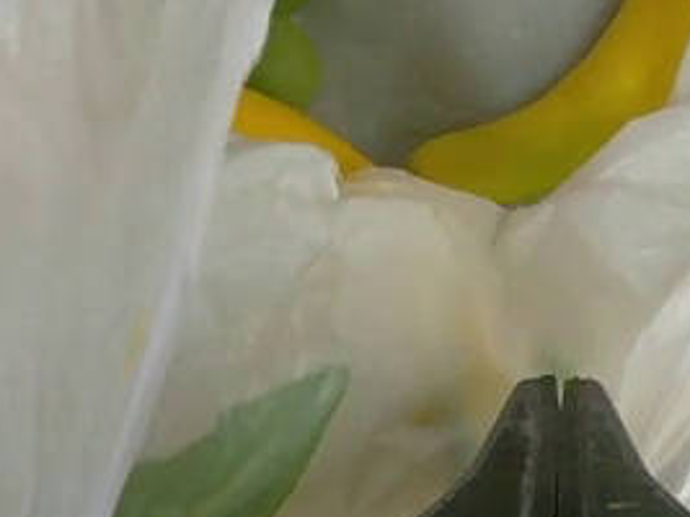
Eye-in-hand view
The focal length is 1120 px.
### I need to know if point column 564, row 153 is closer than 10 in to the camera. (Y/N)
Y

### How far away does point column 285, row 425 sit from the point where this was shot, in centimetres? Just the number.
17.9

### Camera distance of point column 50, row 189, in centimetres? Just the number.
18.4

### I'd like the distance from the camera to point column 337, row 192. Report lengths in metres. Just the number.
0.190

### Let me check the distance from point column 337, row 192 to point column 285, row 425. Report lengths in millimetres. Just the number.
39

